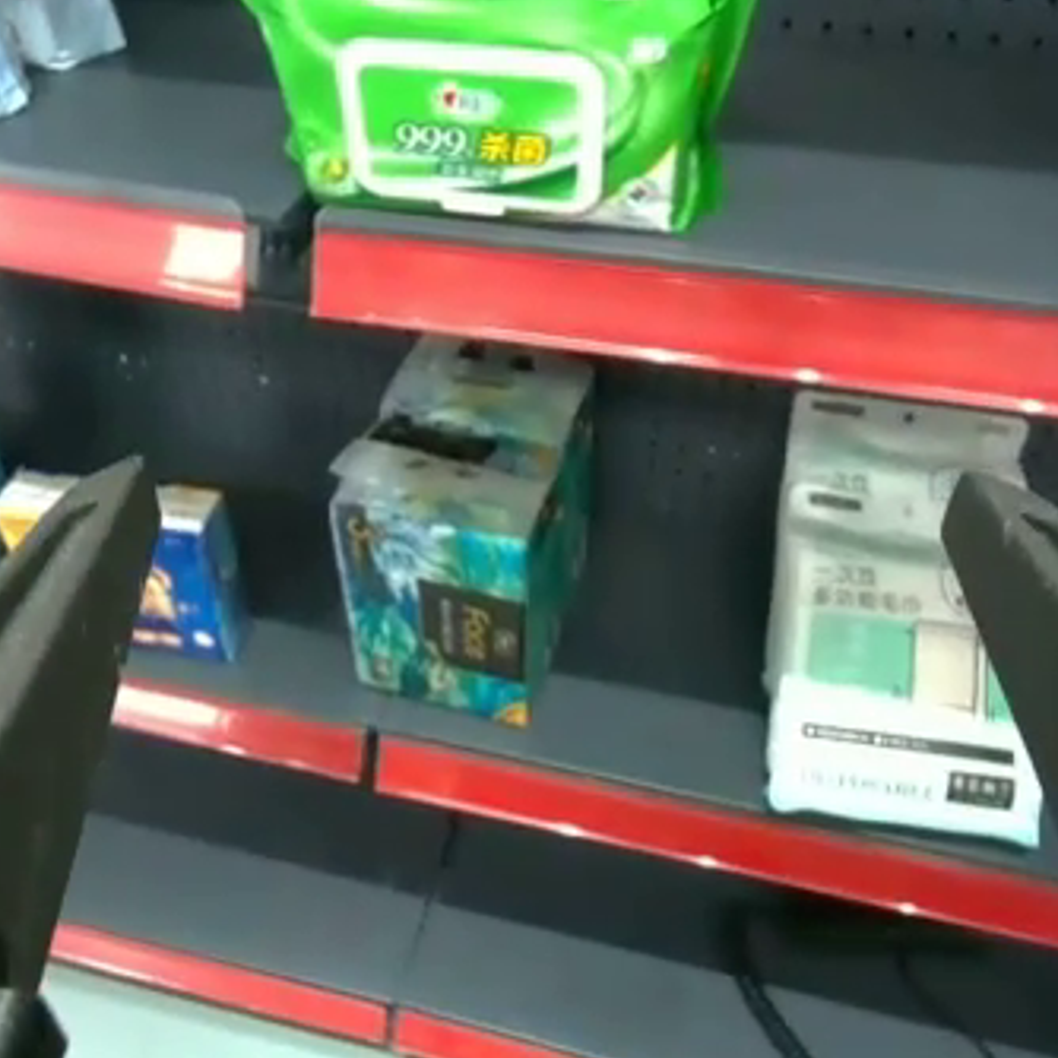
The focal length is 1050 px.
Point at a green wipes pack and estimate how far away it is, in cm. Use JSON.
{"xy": [505, 90], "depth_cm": 42.7}
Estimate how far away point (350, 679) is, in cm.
76.5
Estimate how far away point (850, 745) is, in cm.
67.7
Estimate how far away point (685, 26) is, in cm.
40.6
